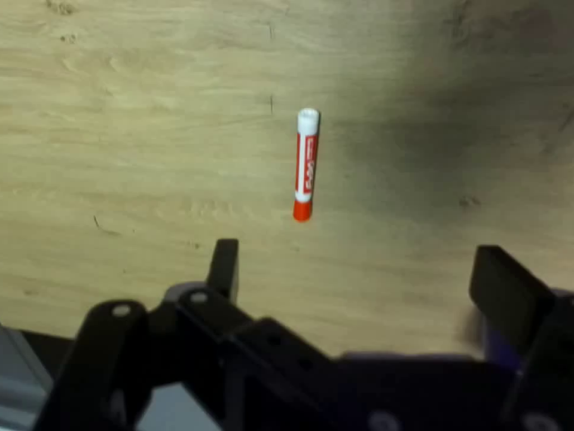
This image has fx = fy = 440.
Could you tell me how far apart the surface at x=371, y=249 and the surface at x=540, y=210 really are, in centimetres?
15.9 centimeters.
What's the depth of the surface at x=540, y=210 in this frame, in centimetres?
40.6 centimeters.
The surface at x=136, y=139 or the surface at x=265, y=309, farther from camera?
The surface at x=265, y=309.
